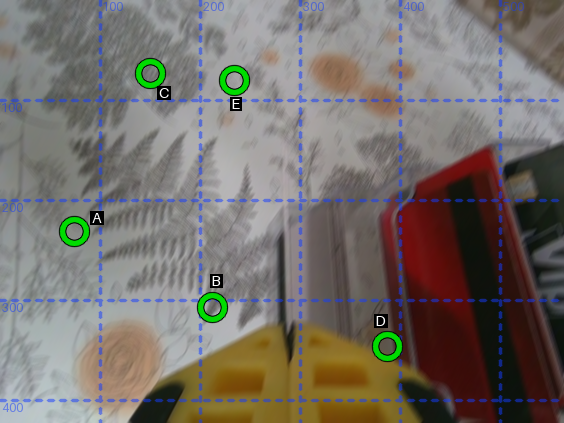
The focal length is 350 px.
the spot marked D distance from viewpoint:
14.6 centimeters
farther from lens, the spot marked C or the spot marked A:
the spot marked C
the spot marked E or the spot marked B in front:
the spot marked B
